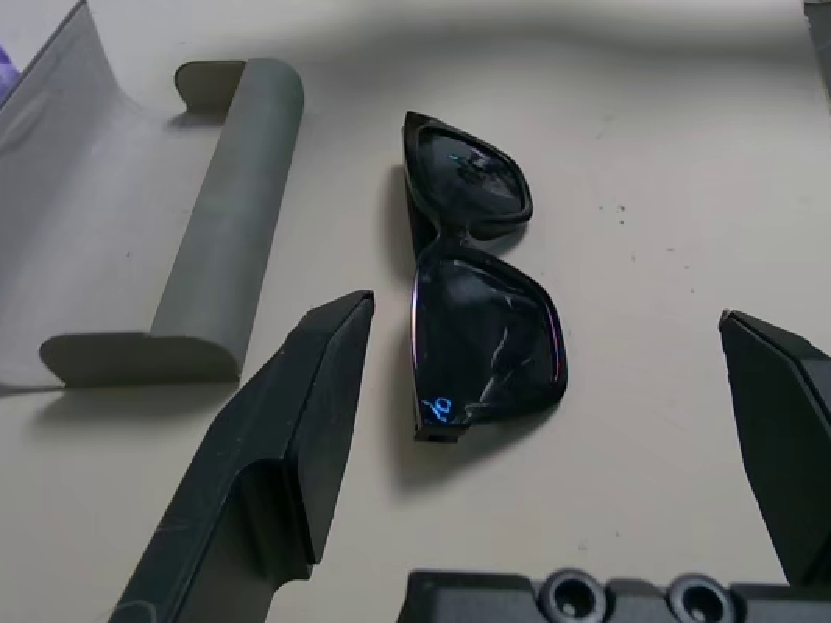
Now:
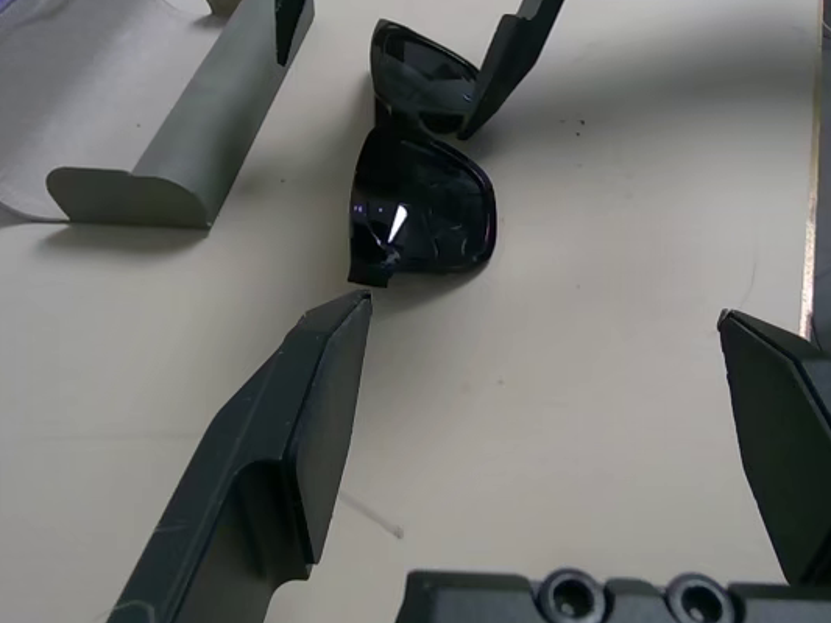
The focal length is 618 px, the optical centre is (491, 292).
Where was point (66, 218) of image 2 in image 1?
[61, 385]
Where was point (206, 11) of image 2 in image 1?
[181, 108]
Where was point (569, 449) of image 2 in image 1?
hidden
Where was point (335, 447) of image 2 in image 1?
on the gripper
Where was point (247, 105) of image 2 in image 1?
[258, 224]
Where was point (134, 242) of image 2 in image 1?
[150, 404]
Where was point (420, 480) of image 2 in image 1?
out of view
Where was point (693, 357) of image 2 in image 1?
hidden
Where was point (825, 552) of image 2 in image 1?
on the gripper
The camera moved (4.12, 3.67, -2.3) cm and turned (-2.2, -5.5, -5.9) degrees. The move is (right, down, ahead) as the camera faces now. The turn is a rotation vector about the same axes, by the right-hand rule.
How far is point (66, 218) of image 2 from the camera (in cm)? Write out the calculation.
Match in image 1: (61, 385)
Lens distortion: small
With the camera's turn undone = (61, 385) rotated by (2.2, 5.5, 5.9) degrees = (140, 317)
Parallax in y = 317 - 218 = 99 px
Pixels from centre = 317 - 292 = 25 px
Depth = (focal length * move down - pixels from centre * move ahead) / parallax = (618 * 3.67 - 25 * (-2.3)) / 99 = (2268.06 - (-57.5)) / 99 = 2325.56 / 99 = 23.5 cm
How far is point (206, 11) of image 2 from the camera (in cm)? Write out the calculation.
Match in image 1: (181, 108)
Lens distortion: small
With the camera's turn undone = (181, 108) rotated by (2.2, 5.5, 5.9) degrees = (269, 63)
Parallax in x = 269 - 206 = 63 px
Pixels from centre = 269 - 491 = -222 px
Depth = (focal length * move right - pixels from centre * move ahead) / parallax = (618 * 4.12 - (-222) * (-2.3)) / 63 = (2546.16 - 510.6) / 63 = 2035.56 / 63 = 32.3 cm
